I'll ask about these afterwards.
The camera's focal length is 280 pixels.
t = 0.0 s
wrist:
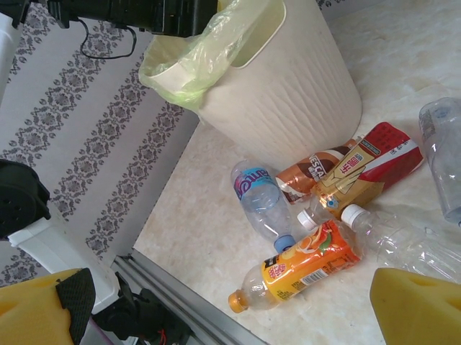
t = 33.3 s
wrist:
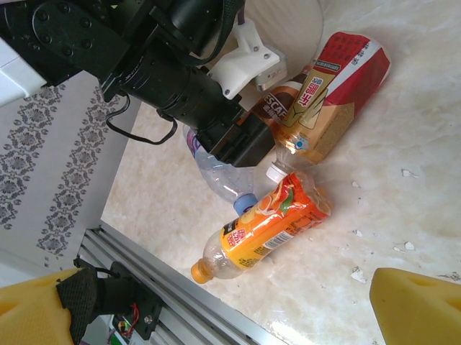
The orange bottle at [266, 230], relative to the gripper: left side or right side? Right.
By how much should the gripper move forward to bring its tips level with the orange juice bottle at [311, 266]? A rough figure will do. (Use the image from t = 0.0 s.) 21 centimeters.
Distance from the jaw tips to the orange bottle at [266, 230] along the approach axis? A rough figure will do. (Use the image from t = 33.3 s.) 19 centimeters.
